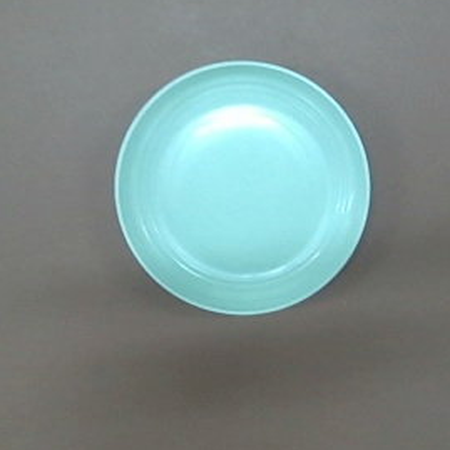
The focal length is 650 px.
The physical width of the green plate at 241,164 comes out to 19.6 cm.
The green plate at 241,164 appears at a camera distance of 52.0 cm.
